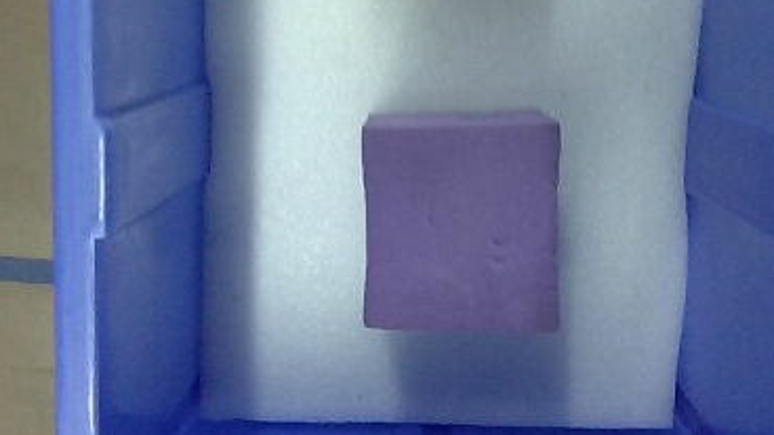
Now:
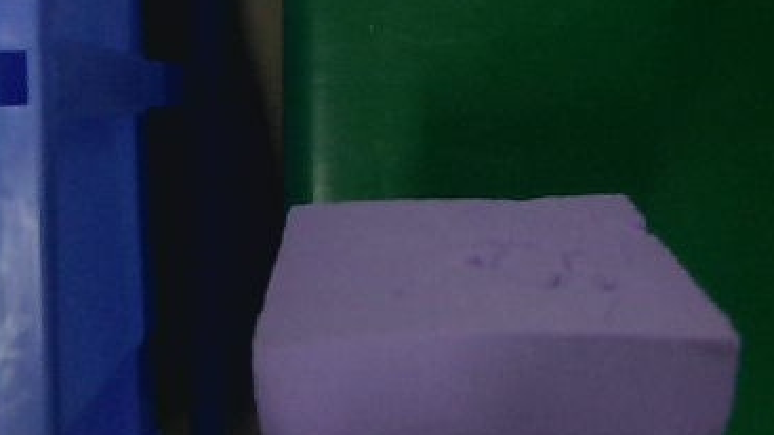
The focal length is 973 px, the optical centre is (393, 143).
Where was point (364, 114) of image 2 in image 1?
out of view
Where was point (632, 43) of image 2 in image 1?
out of view
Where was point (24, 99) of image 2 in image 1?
out of view
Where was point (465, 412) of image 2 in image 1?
out of view
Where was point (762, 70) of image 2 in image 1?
out of view
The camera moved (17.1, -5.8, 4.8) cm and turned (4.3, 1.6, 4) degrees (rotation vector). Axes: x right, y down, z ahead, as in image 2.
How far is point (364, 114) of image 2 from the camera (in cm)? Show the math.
Match in image 1: out of view, so can't triangulate
Depth ≈ 24.9 cm
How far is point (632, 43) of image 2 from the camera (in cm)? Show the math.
Match in image 1: out of view, so can't triangulate
Depth ≈ 24.9 cm
